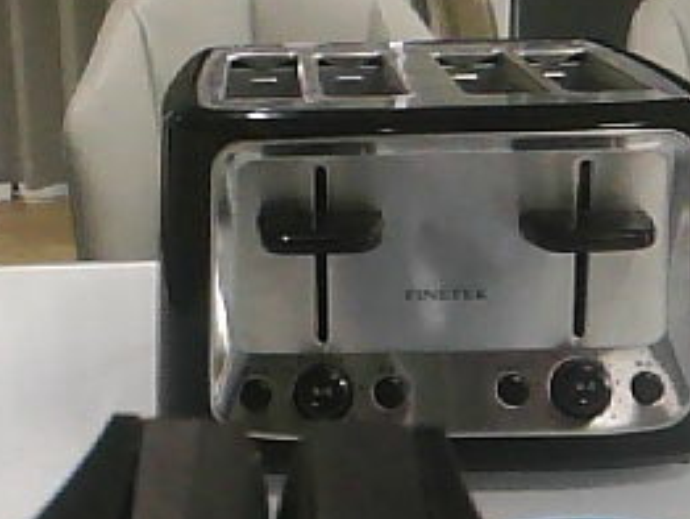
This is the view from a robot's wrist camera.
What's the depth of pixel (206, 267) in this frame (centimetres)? 57.1 centimetres or so.
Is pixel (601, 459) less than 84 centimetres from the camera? yes
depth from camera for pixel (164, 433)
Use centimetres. Close to 11.4 centimetres.
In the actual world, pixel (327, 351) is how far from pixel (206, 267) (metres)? Estimated: 0.067 metres.
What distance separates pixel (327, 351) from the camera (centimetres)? That's 58.6 centimetres.
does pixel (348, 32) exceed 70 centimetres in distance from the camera yes
